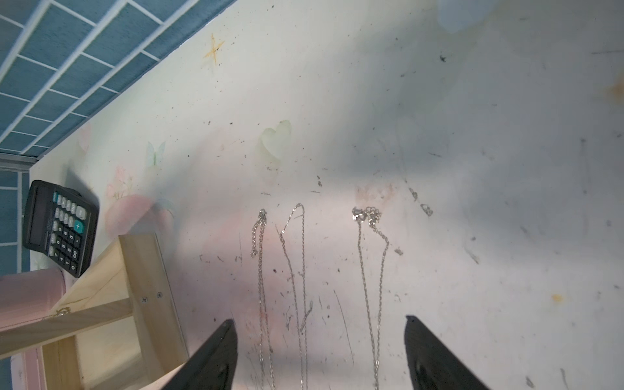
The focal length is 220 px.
Input: does the gripper need to shift right to line up with the pale wood jewelry display stand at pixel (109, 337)
(Y/N)
Output: N.
